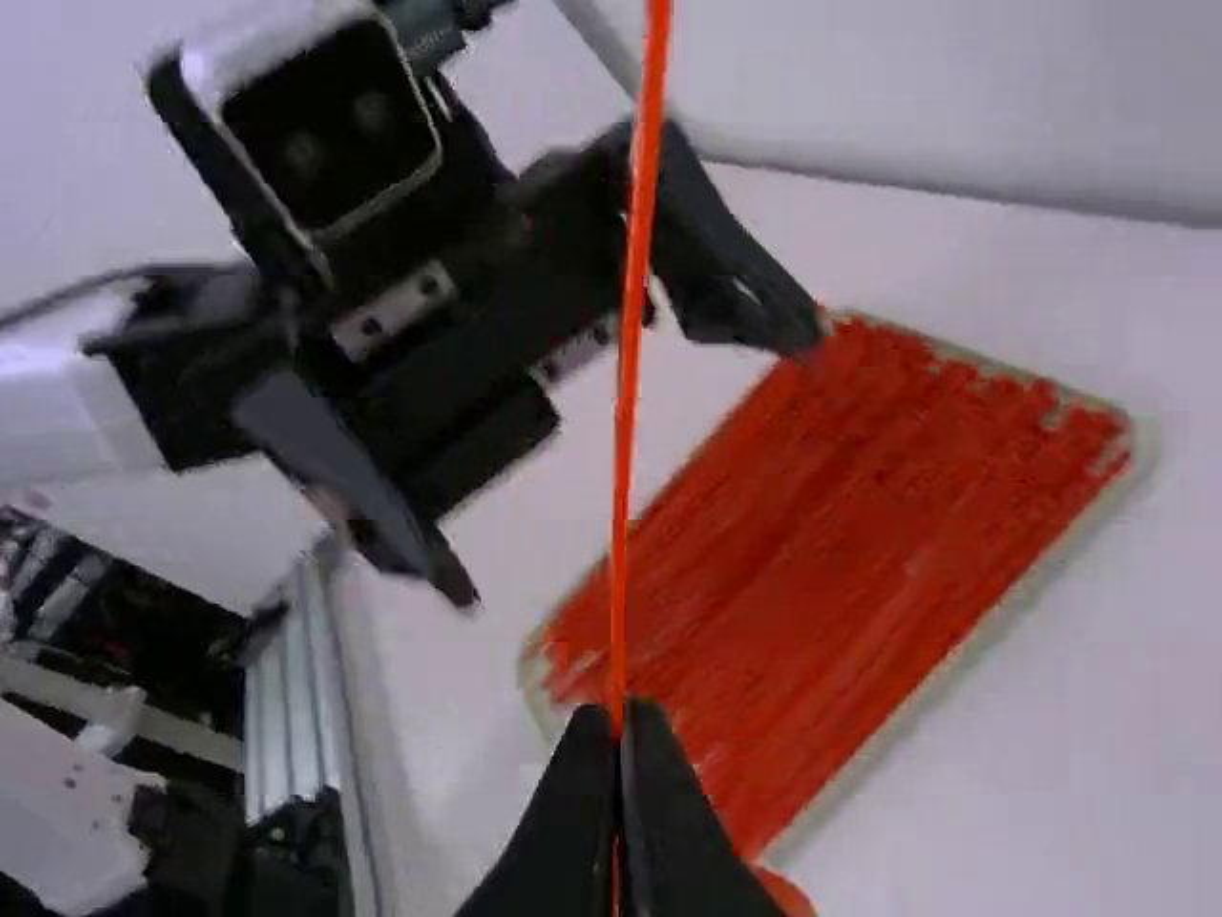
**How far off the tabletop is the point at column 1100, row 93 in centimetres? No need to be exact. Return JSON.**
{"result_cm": 7}

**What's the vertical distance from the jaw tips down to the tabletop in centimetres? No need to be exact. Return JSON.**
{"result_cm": 30}

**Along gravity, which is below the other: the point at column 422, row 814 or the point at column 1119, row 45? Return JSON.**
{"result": "point at column 422, row 814"}

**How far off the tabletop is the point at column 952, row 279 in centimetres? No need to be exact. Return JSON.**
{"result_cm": 0}

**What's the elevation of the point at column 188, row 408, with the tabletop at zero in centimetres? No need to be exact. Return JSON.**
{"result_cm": 33}

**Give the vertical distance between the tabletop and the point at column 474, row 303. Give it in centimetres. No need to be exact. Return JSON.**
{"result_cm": 30}

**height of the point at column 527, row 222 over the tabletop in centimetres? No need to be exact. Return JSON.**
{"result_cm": 30}

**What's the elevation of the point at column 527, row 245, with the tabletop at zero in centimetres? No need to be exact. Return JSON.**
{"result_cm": 30}

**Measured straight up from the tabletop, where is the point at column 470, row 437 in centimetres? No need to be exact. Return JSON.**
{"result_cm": 28}

